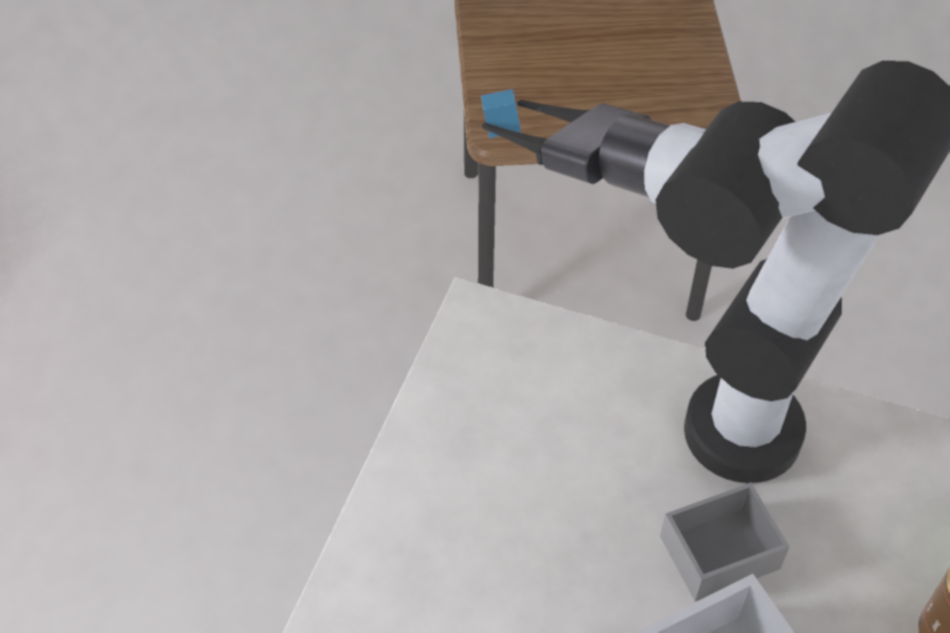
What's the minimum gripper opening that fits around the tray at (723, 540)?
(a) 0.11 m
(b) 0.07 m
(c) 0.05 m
a
